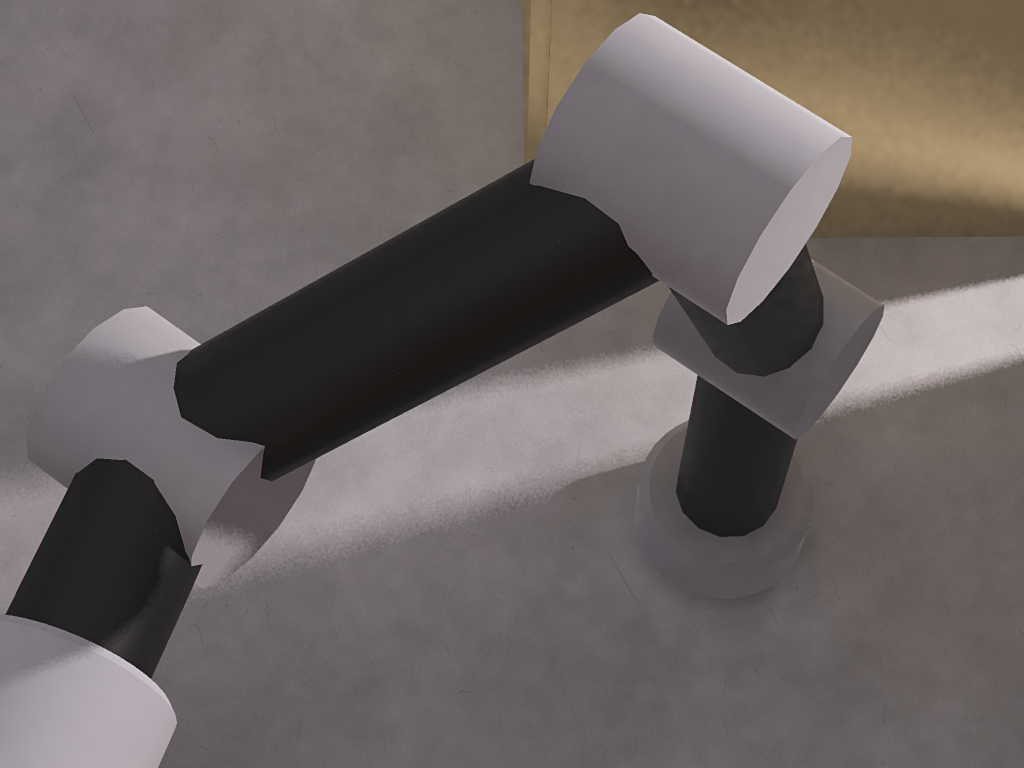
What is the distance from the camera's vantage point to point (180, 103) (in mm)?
988

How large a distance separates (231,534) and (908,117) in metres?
0.40

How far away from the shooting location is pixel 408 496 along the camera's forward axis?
2.965 ft

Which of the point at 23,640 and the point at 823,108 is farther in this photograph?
the point at 823,108

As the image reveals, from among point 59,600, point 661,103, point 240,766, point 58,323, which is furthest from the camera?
point 58,323

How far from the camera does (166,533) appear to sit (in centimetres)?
56.1

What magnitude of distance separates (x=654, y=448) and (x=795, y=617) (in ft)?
0.30

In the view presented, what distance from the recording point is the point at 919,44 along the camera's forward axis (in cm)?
82.5

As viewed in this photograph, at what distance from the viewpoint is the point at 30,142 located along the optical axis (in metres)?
0.98

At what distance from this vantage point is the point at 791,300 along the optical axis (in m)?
0.63

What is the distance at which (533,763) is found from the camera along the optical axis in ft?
2.80

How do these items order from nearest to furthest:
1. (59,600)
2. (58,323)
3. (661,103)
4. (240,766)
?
(661,103) < (59,600) < (240,766) < (58,323)

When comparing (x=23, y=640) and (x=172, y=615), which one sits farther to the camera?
(x=172, y=615)

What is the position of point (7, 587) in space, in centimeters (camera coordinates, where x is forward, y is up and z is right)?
(88.5, -8.4, -20.8)

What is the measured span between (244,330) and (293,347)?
0.02 meters

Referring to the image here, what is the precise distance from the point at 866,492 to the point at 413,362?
0.40m

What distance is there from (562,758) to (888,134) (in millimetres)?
288

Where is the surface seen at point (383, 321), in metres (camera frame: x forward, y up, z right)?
(0.543, 0.016, -0.033)

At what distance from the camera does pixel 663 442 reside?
87.8 cm

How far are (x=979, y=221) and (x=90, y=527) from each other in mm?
515

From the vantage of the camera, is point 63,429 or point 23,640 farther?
point 63,429

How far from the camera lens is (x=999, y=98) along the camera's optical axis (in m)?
0.86

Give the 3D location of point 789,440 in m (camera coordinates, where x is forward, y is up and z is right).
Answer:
(0.787, -0.021, 0.102)
